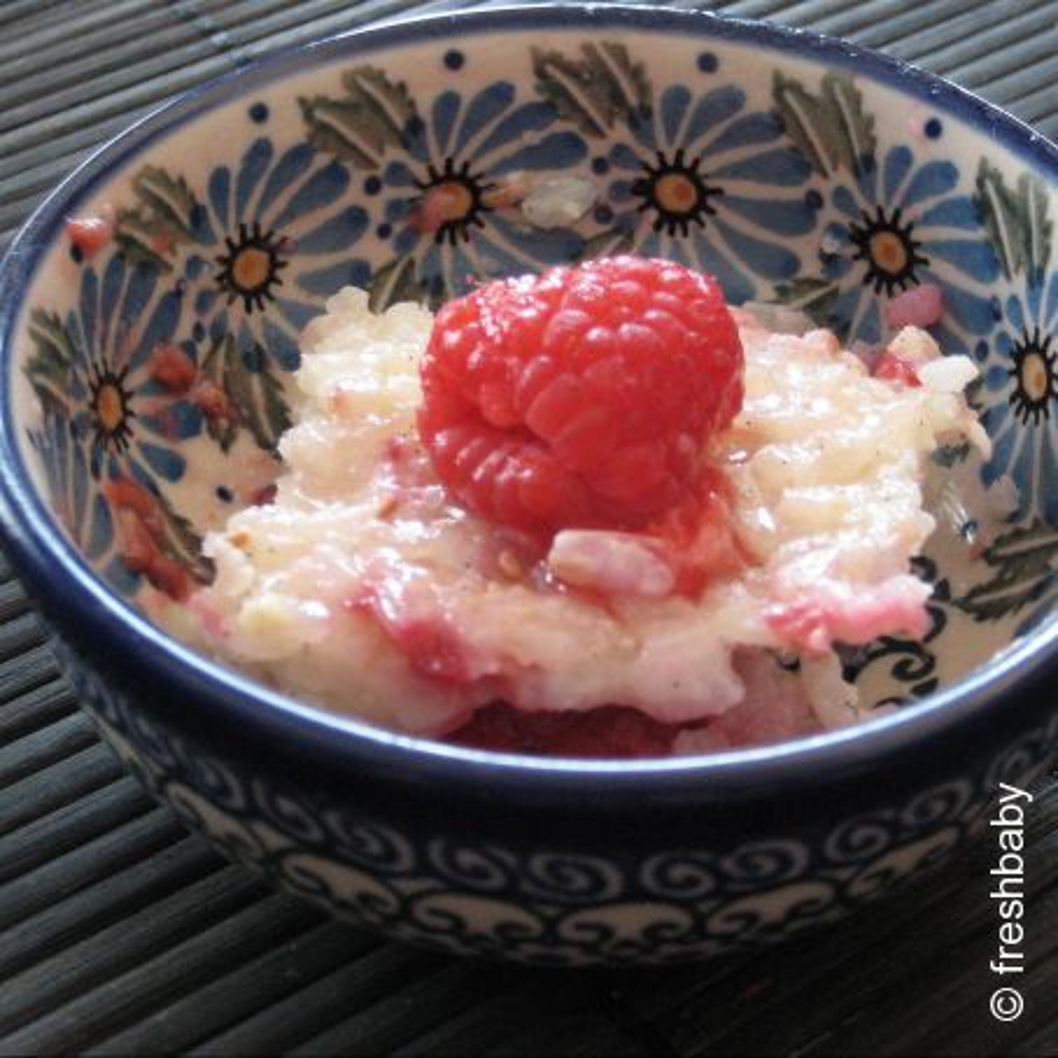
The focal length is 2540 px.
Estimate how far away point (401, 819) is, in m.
0.15
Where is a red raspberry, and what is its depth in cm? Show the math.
Location: (579, 392)
Opposite edges: (425, 443), (737, 341)
Span in the image = √((737 − 425)² + (443 − 341)²) = 328 px
Real span ≈ 2.3 cm
Distance from the camera = focal length × real span ÷ span in the image = 2540 × 2.3 ÷ 328 = 17.8 cm
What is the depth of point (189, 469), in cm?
20.3
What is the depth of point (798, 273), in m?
0.22
